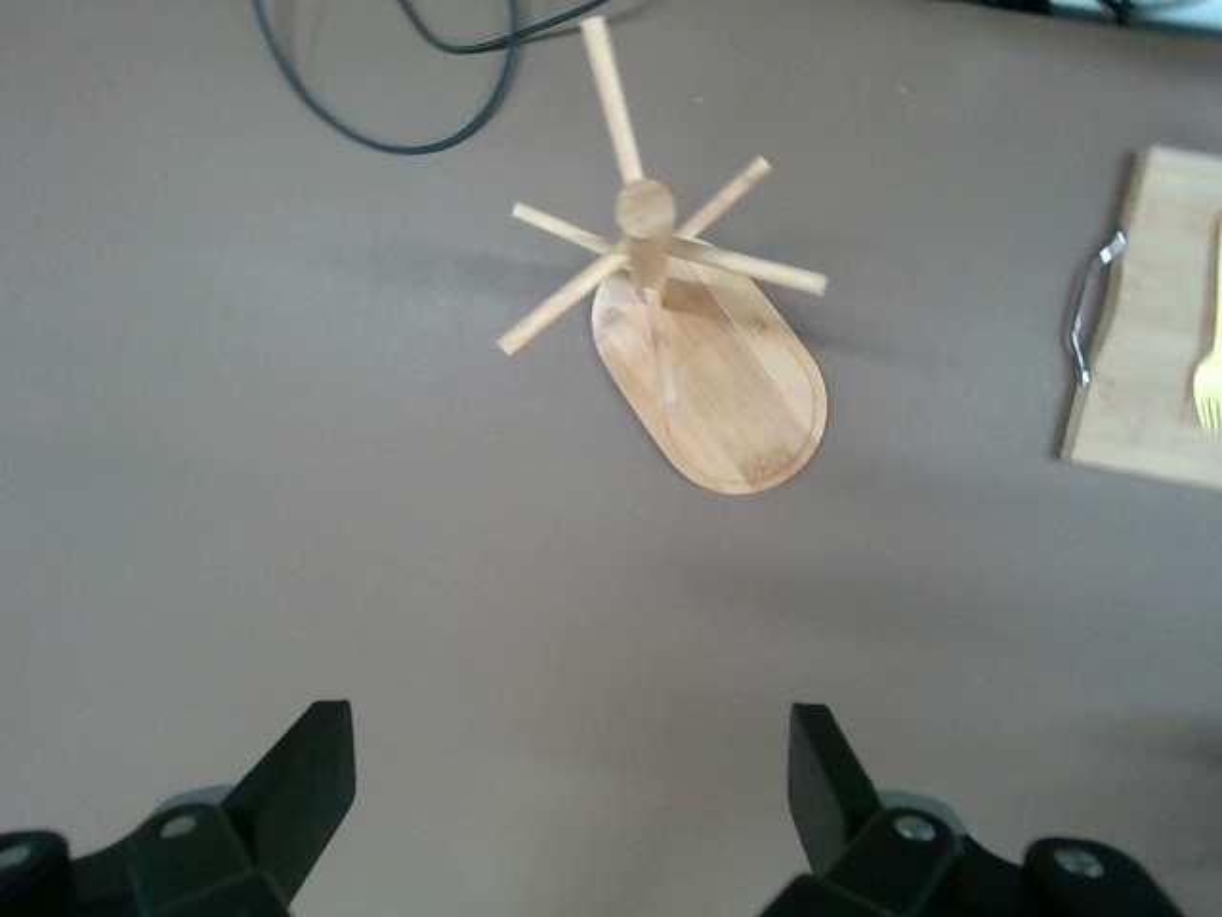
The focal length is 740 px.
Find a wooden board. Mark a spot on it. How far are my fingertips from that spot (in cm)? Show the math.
Where the fingertips would meet: at (570, 746), depth ~ 16.4 cm
Wooden board: at (745, 421), depth ~ 59.1 cm
Ahead = object depth - fingertip depth = 59.1 - 16.4 = 42.7 cm
Right of the fingertips ~ 11.3 cm
Down from the fingertips ~ -9.8 cm
Straight-line distance = sqrt(ahead**2 + right**2 + down**2) = sqrt(42.7**2 + 11.3**2 + (-9.8)**2) = 45.2 cm
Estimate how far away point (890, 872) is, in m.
0.095
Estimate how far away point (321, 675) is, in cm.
64.2
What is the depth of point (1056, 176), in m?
0.566
